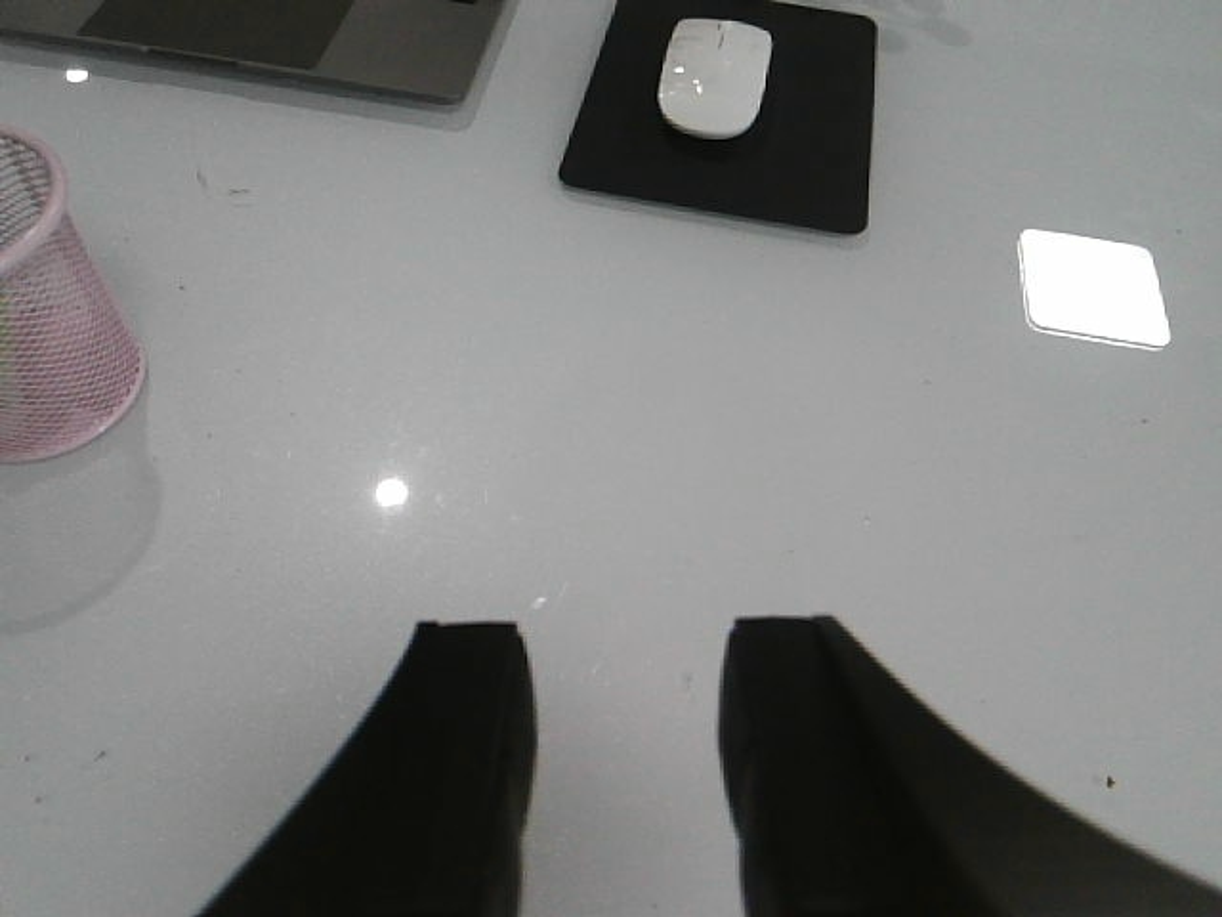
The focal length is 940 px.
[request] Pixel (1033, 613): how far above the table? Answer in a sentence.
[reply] Relative to the table, the height of pixel (1033, 613) is 0 mm.
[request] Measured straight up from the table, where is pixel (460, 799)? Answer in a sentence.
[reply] Measured up from the table, pixel (460, 799) is at 247 mm.
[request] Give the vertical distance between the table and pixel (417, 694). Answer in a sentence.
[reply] Relative to the table, the height of pixel (417, 694) is 235 mm.
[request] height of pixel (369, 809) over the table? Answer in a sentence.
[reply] Measured up from the table, pixel (369, 809) is at 247 mm.
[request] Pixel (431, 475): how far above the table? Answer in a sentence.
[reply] Pixel (431, 475) is 0 mm above the table.
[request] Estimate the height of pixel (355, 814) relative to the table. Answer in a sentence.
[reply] Relative to the table, the height of pixel (355, 814) is 247 mm.
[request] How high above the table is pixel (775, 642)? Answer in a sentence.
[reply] Pixel (775, 642) is 226 mm above the table.
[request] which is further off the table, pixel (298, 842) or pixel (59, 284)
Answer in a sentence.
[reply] Of pixel (298, 842) and pixel (59, 284), pixel (298, 842) is higher.
